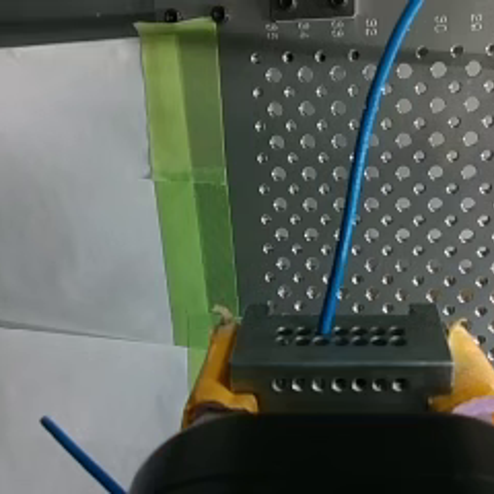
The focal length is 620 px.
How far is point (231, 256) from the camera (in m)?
0.42
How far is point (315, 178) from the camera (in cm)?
39.5
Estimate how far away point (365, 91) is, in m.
0.38
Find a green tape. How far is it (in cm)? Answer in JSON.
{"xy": [180, 46], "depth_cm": 38.4}
